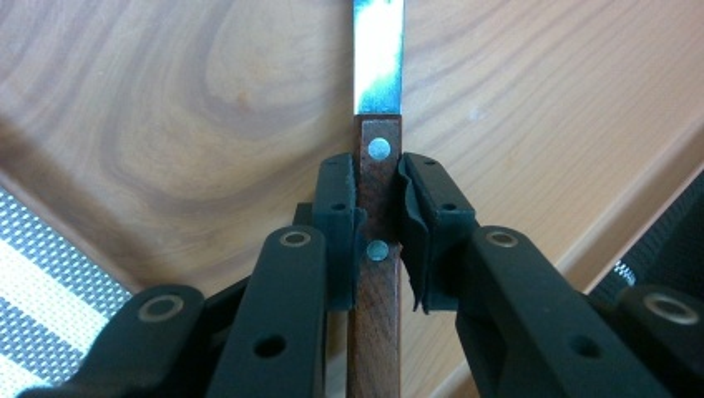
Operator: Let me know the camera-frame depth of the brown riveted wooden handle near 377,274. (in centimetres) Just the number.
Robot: 9.6
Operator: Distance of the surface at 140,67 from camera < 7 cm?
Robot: no
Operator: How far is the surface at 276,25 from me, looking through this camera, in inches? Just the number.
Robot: 4.1
